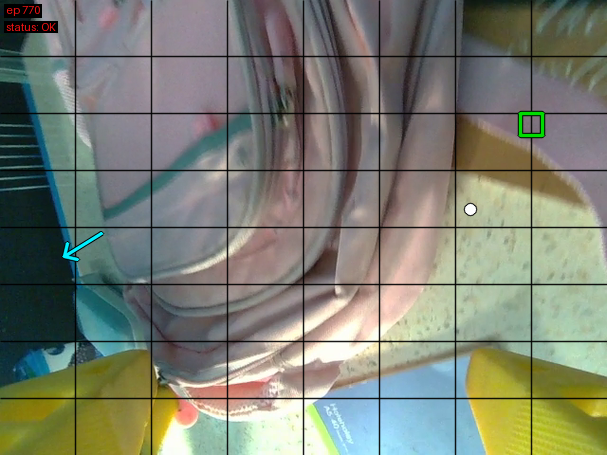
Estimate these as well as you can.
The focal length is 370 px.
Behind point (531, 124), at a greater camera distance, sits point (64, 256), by five hundred eighteen millimetres.
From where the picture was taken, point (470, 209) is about one hundred seventy-four millimetres away.
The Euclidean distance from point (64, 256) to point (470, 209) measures seven hundred three millimetres.
